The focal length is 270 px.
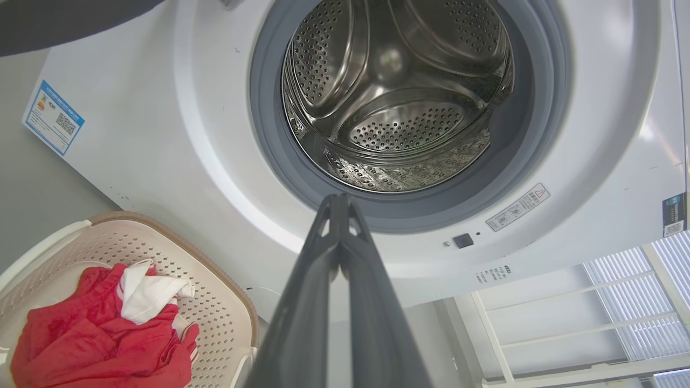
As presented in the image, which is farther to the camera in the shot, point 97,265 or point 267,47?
point 97,265

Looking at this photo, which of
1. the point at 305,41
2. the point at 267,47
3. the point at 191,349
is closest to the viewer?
the point at 267,47

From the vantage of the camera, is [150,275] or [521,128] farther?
[150,275]

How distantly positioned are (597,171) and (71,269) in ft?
2.29

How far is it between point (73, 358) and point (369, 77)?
69.9cm

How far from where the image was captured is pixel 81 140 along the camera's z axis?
37.1 centimetres

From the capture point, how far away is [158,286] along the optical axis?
0.41 m

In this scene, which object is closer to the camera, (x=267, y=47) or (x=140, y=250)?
(x=267, y=47)

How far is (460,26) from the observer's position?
0.53m

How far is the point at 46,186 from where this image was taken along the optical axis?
1.278 ft

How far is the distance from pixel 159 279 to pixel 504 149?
534 millimetres

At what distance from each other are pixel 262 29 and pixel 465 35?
0.45m

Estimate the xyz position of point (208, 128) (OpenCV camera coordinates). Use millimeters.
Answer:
(-176, -76, 346)

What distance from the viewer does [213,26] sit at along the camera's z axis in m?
0.28

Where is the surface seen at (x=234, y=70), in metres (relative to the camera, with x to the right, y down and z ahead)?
(-0.124, -0.132, 0.301)

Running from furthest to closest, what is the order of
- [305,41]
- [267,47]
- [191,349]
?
[305,41] → [191,349] → [267,47]

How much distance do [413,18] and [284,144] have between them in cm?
40.7

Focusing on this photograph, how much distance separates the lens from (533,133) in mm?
283

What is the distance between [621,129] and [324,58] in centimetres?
56.7

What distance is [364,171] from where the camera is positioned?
28.48 inches

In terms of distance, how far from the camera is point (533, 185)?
1.046ft

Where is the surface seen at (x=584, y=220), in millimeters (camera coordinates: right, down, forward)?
(292, 40, 312)

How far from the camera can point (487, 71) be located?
583 millimetres
